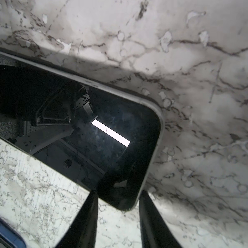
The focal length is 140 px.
> Do you need to move left to be aligned with the black-screened phone located at (x=71, y=120)? Yes or no?
Yes
> Need depth of the black-screened phone located at (x=71, y=120) from the camera. Measure in centimeters. Round it. Tell me briefly.
About 10 centimetres from the camera.
> up/down in my cam frame to face the black-screened phone located at (x=71, y=120)
Tell me briefly.
The answer is up.
